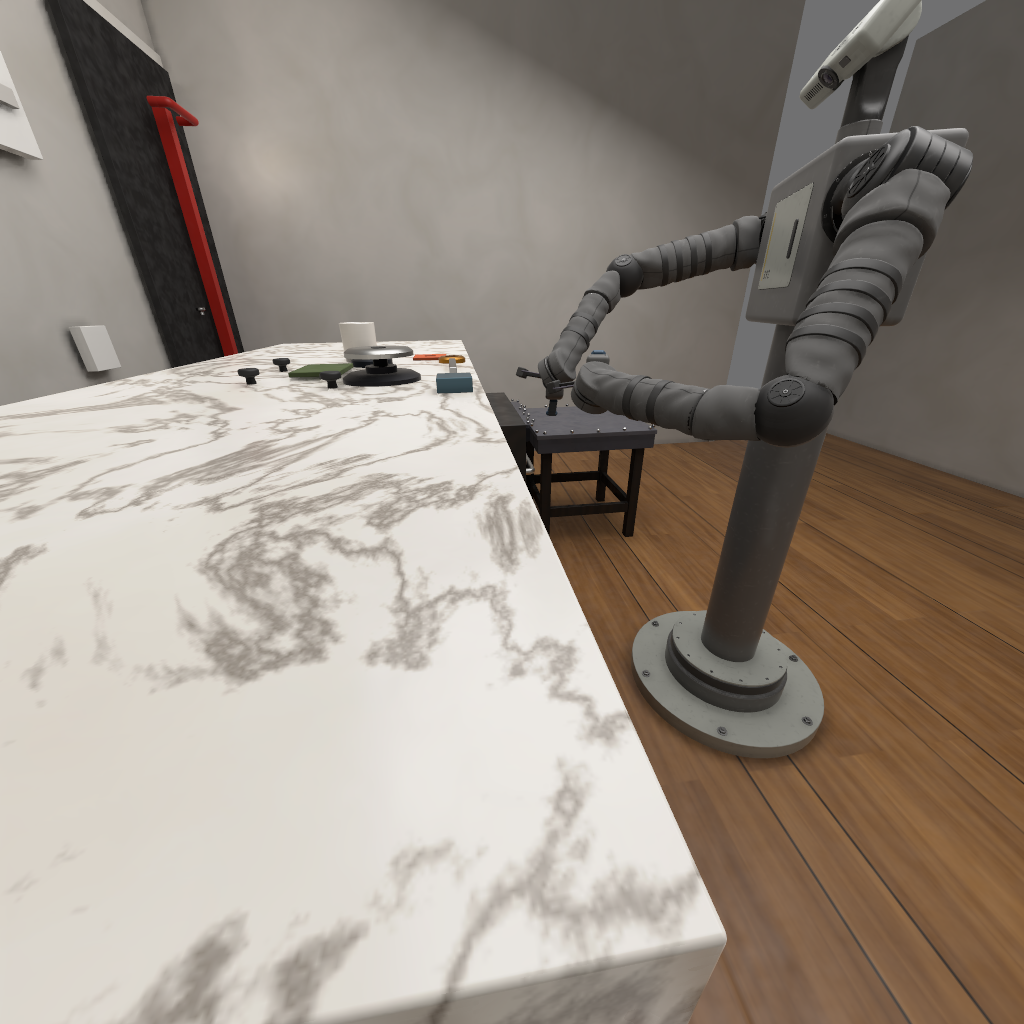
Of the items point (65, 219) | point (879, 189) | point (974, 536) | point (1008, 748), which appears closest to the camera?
point (879, 189)

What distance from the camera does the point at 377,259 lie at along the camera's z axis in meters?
2.741

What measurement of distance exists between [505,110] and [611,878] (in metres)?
3.458

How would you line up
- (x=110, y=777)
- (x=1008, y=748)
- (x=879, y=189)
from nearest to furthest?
(x=110, y=777) → (x=879, y=189) → (x=1008, y=748)

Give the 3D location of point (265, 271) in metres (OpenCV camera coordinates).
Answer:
(-1.576, -1.537, 2.686)

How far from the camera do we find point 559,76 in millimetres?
2474

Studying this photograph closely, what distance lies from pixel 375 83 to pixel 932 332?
154.95 inches

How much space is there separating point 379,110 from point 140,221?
4.764 ft

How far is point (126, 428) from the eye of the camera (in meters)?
0.516

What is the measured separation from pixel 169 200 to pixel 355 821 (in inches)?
123.64

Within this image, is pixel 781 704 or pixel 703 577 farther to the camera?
pixel 703 577

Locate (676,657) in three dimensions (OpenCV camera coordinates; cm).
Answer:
(49.9, 44.1, 127.4)

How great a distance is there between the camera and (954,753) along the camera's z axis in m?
1.105

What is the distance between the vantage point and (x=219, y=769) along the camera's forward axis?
0.431 feet

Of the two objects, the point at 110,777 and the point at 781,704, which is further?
the point at 781,704

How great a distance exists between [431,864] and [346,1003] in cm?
2.8

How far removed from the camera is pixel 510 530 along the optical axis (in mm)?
270

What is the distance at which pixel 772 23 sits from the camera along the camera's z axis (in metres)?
2.503

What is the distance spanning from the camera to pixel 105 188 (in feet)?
5.964

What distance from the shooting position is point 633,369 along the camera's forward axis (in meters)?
3.283

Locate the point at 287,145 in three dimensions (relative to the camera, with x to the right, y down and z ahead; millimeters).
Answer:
(-1304, -2129, 2441)

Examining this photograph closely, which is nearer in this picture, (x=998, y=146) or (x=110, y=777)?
(x=110, y=777)

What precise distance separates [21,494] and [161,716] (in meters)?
0.333
